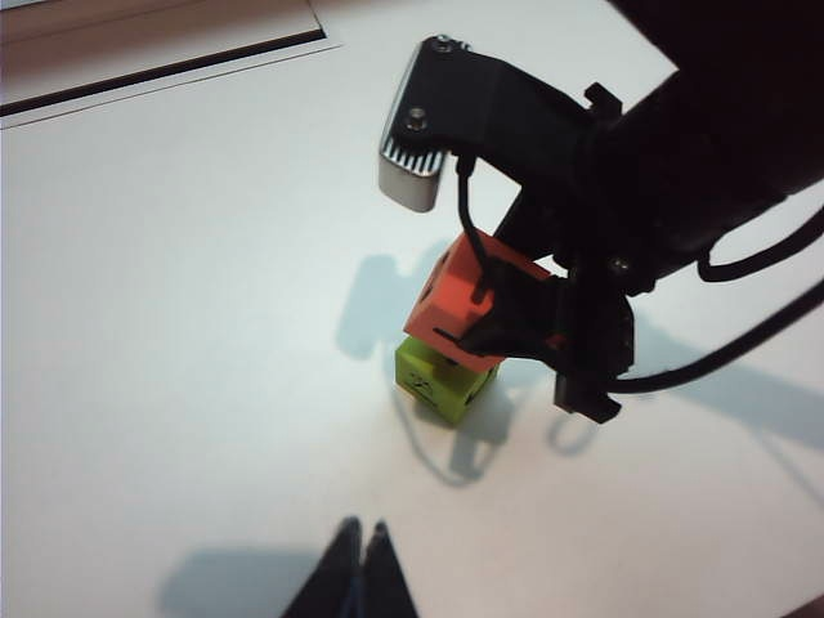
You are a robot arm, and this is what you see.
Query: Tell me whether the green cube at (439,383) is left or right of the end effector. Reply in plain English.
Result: My answer: right.
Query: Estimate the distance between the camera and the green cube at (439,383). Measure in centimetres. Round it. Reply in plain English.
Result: Estimated at 35cm.
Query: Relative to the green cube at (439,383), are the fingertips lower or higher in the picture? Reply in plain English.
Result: The fingertips are lower in the picture.
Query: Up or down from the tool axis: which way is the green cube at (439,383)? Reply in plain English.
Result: It's down in the gripper's frame.
